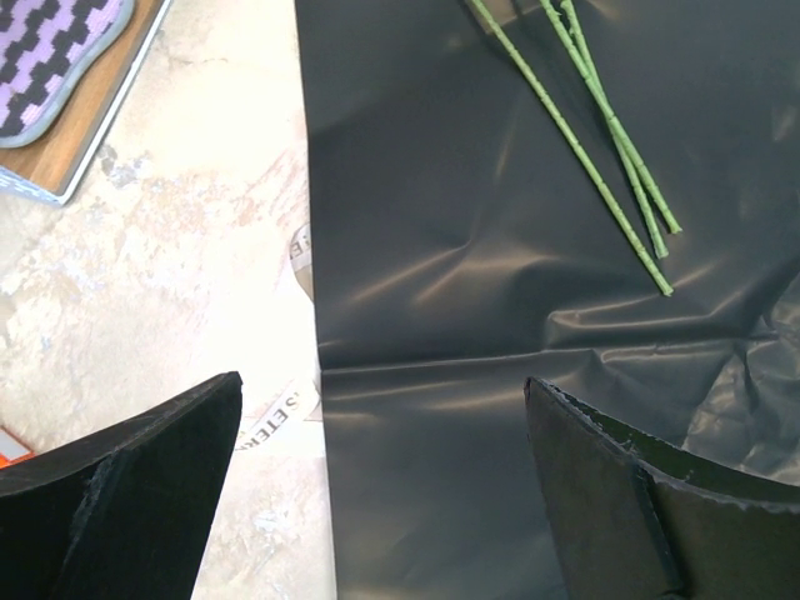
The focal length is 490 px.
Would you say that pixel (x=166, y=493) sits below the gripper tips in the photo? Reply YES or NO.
YES
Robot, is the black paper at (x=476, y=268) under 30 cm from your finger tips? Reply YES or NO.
YES
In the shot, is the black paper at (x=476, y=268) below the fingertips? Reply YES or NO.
NO
